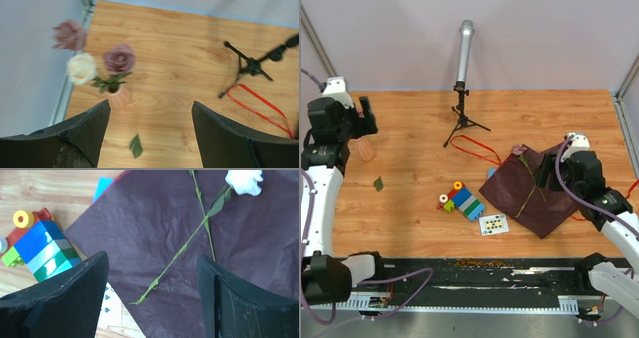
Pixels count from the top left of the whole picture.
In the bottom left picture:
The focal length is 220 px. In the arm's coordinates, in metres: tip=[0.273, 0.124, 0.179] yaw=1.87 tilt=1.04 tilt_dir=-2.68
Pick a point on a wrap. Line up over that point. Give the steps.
Wrap: pixel (262, 241)
Spot straight below the gripper: (189, 259)
Error right in the picture ≈ 0.092 m
Error up in the picture ≈ 0.020 m
Picture right, in the arm's axes = (cos(yaw), sin(yaw)) = (cos(1.87), sin(1.87)) = (-0.295, 0.956)
Picture up, in the arm's axes = (-sin(yaw), cos(yaw)) = (-0.956, -0.295)
Move = error right * picture right + error up * picture up = 0.092 * (-0.295, 0.956) + 0.020 * (-0.956, -0.295) = (-0.046, 0.082) m
Goal = tip + move = (0.273, 0.124) + (-0.046, 0.082) = (0.227, 0.206) m
Distance to move = sqrt((-0.046)^2 + 0.082^2) = 0.094 m
Lined up already (within 0.02 m)? 0.094 >= 0.02, so no
